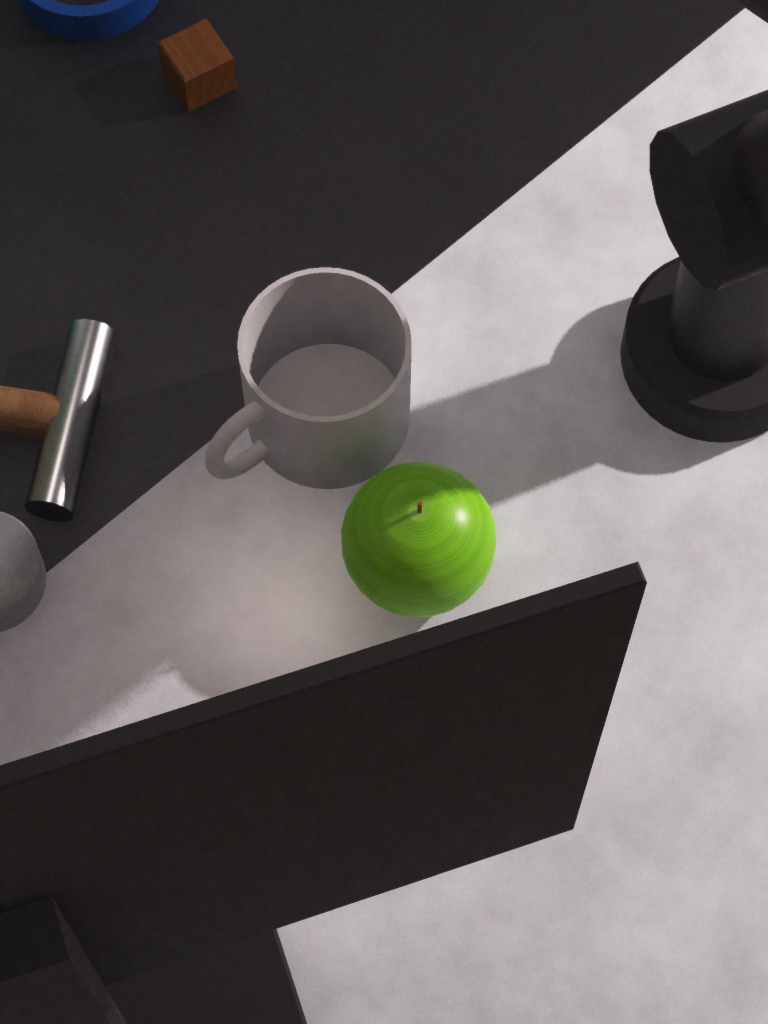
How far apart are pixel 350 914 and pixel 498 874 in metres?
0.077

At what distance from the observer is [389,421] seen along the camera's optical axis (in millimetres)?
1146

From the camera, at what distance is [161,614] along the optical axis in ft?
3.808

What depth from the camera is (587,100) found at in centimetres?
128.8

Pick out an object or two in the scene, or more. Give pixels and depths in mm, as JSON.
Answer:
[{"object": "cube", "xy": [197, 64], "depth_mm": 1259}]

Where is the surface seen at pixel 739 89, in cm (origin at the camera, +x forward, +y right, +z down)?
(129.2, 20.9, -24.9)

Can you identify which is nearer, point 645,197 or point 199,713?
point 199,713

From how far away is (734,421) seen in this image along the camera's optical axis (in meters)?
1.172

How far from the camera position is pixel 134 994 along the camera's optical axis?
1071 mm

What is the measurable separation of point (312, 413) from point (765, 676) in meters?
0.282

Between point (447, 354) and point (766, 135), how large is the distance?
0.978ft

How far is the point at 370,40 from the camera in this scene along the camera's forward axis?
4.281ft

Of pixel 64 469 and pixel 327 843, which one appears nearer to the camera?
pixel 327 843

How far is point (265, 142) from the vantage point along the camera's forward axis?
127.6 centimetres

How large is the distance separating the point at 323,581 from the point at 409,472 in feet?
0.289

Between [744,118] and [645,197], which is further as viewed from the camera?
[645,197]

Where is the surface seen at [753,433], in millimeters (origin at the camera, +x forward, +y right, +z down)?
(1193, 201, -43)

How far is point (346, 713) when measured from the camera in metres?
0.743
